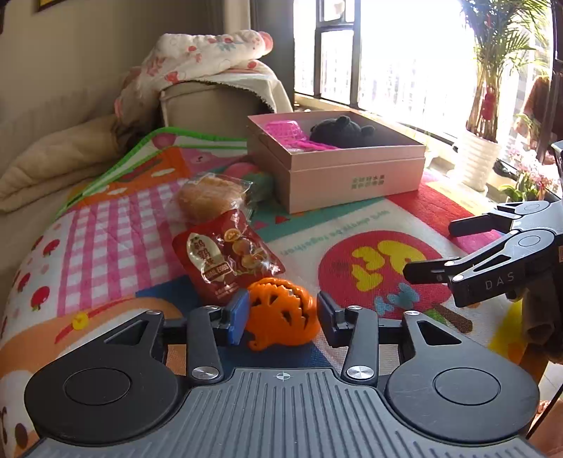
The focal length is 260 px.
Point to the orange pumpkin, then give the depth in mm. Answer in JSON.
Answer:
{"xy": [282, 314], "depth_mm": 136}

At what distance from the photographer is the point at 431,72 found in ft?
5.633

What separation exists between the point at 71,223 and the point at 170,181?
0.523 ft

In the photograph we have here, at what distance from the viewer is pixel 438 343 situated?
7.2 cm

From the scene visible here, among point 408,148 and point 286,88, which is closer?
point 408,148

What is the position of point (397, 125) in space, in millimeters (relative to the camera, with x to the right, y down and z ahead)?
(1039, -965, 2079)

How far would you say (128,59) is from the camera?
853 mm

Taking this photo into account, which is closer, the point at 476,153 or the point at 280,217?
the point at 280,217

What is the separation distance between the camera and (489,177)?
1.415 m

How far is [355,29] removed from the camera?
2.027 meters

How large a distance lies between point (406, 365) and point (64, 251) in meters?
0.327

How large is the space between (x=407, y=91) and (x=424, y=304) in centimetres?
252.3

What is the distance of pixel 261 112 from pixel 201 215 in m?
0.322

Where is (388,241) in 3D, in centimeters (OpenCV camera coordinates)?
(10.6, 0.9, 24.7)

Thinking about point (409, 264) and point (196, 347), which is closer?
point (196, 347)

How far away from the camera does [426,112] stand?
1.940 meters

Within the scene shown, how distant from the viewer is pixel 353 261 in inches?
8.89

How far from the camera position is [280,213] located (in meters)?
0.286
